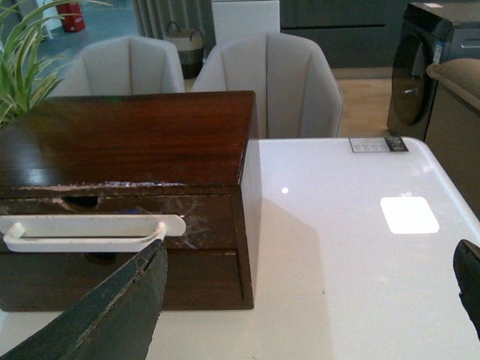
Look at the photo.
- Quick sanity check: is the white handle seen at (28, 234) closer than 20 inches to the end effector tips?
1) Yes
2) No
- 1
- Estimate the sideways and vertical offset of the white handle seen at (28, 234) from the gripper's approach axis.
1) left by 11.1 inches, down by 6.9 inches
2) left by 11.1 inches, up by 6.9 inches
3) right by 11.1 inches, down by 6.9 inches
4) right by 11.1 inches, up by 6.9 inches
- 1
